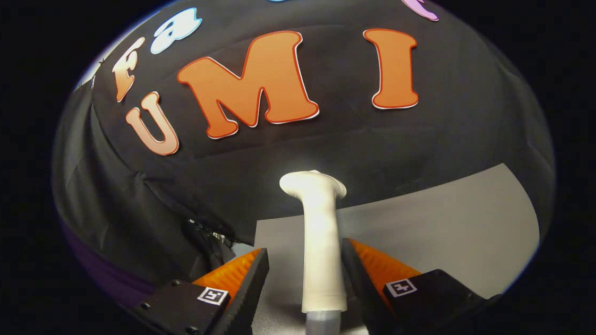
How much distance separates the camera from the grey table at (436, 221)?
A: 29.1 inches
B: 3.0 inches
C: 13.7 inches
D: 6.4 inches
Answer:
D
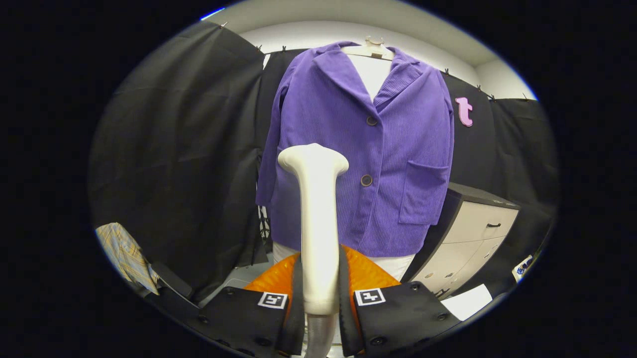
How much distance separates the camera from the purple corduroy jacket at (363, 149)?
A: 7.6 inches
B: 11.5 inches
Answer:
B
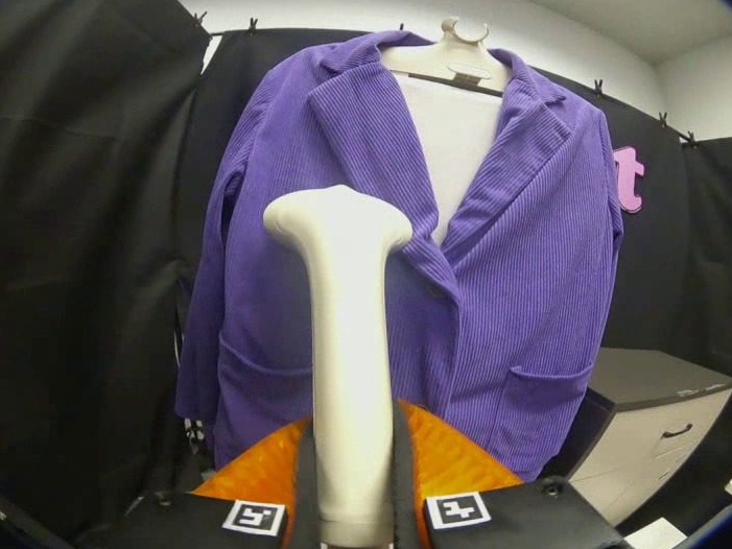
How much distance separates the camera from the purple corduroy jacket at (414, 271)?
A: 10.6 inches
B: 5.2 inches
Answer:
A
